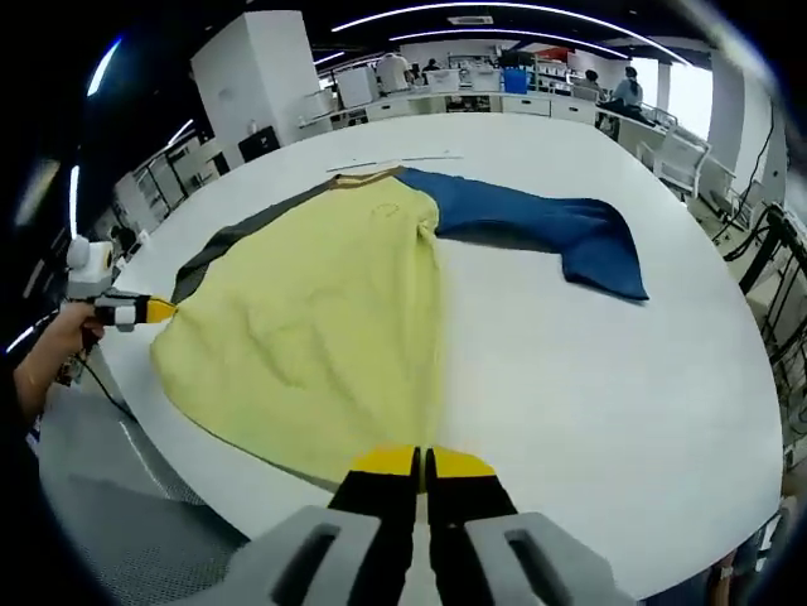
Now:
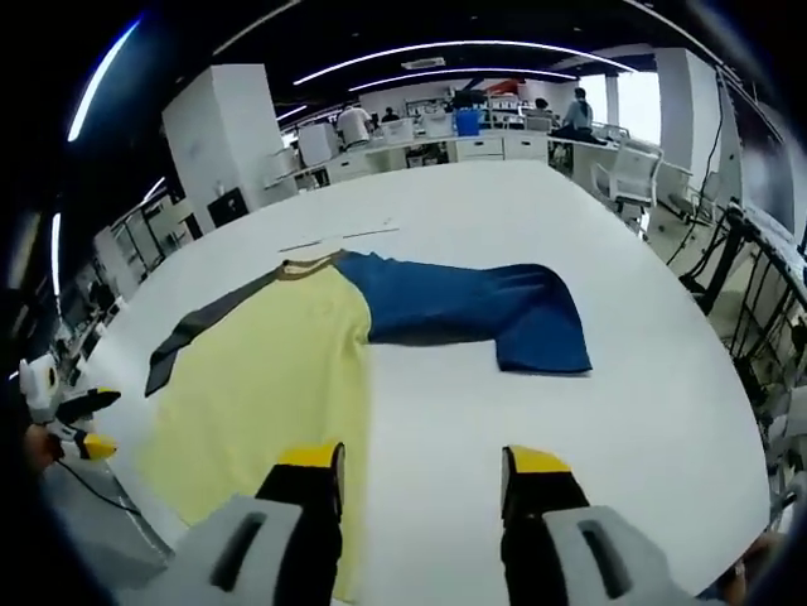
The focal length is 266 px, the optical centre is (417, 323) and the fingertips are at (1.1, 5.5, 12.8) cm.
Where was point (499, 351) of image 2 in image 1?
[565, 264]
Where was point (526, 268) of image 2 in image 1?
[592, 202]
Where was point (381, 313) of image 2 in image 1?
[449, 215]
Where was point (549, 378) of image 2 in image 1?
[609, 297]
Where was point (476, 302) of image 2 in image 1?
[543, 220]
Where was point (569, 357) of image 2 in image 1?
[628, 285]
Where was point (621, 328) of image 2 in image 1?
[670, 275]
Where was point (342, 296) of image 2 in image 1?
[407, 199]
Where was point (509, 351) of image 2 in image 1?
[575, 266]
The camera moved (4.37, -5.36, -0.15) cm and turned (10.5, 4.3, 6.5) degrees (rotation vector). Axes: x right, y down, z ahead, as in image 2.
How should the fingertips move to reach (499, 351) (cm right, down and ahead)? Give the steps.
Same point in image 1: (565, 264)
Lens distortion: too large to triangulate
Depth: about 23.0 cm
Right of the camera: about 7.4 cm
Down from the camera: about 2.5 cm
Offset = (right, down, depth) - fingertips = (7.4, 2.5, 23.0) - (1.1, 5.5, 12.8) = (6.3, -3.0, 10.2) cm
Would closing now pinch that exact spot? no
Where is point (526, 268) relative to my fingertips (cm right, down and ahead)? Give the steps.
Same point in image 1: (592, 202)
Lens distortion: too large to triangulate
Depth: about 27.7 cm
Right of the camera: about 12.2 cm
Down from the camera: about -6.2 cm
Offset = (right, down, depth) - fingertips = (12.2, -6.2, 27.7) - (1.1, 5.5, 12.8) = (11.1, -11.7, 14.9) cm
Would closing now pinch that exact spot? no
